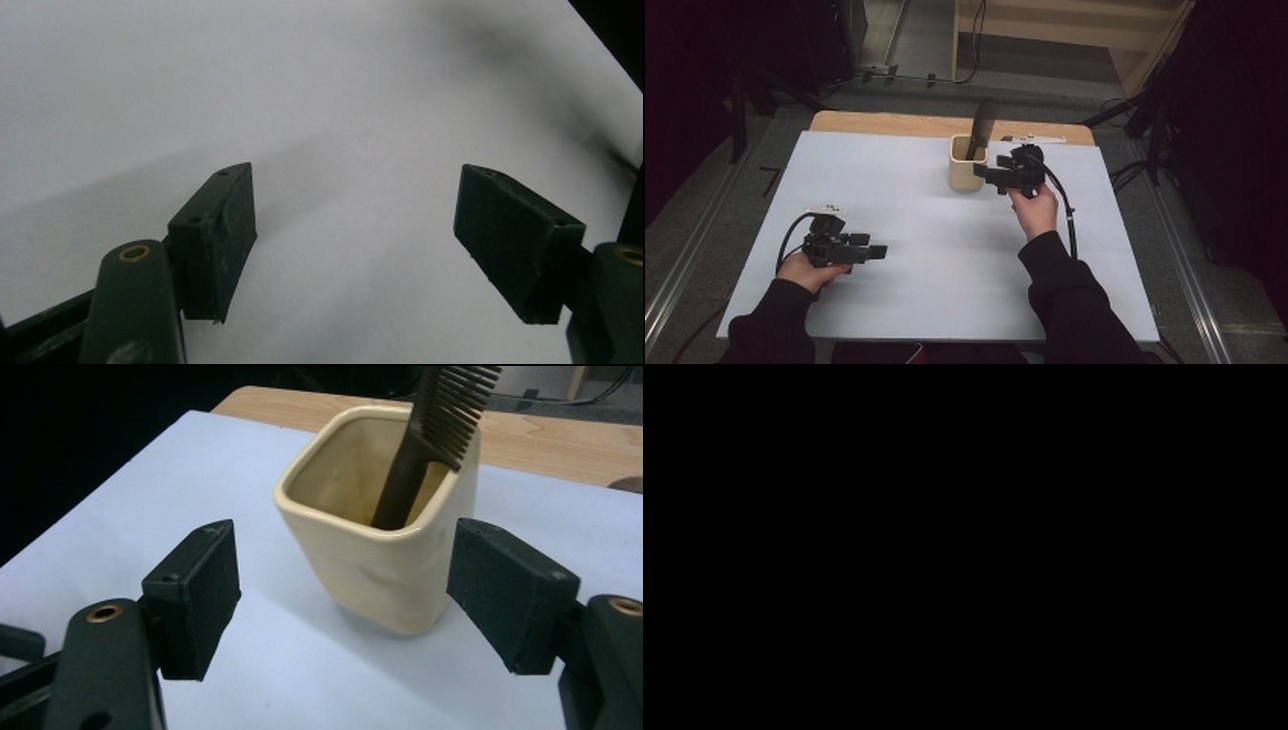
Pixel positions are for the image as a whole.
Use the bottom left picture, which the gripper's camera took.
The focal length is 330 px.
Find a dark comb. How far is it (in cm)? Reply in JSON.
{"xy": [433, 434], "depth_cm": 14.6}
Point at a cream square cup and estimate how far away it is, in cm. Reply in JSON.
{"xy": [379, 571], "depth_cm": 15.1}
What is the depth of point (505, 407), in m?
1.275
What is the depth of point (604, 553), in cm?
20.9
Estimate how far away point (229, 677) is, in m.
0.231
